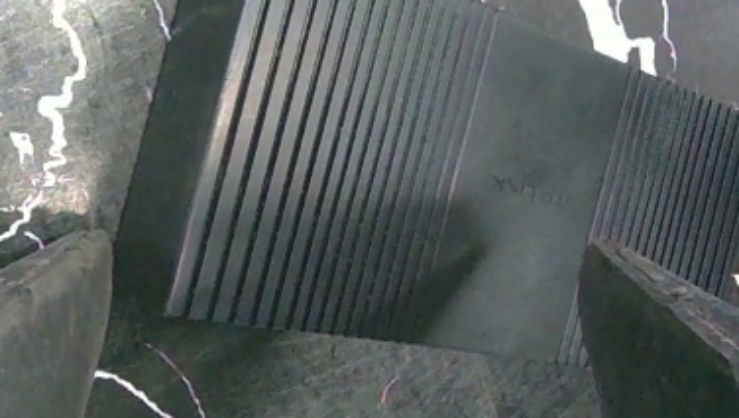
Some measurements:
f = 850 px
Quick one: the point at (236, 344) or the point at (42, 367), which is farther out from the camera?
point at (236, 344)

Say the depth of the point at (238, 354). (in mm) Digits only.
171

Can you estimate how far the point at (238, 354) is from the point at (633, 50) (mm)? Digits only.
125

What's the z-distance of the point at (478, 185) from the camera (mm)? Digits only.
161

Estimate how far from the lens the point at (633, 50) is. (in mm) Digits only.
216

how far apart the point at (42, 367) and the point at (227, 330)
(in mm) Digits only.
54

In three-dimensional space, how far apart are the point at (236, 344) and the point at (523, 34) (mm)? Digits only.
82

